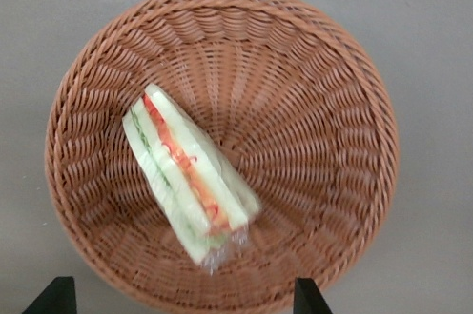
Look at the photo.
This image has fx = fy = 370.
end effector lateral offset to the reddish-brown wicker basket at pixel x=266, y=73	2.3 inches right
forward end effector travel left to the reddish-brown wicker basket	7.2 inches
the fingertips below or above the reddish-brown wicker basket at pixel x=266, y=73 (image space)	below
